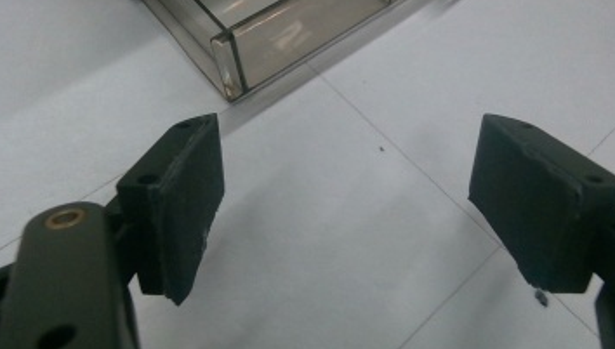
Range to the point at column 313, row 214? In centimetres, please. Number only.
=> 11.5
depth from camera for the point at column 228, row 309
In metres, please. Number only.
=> 0.103
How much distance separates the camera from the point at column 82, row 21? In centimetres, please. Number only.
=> 15.4
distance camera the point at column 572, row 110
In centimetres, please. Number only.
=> 12.9
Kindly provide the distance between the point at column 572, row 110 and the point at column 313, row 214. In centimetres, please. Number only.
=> 10.0
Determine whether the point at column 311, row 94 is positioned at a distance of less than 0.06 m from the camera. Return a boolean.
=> false
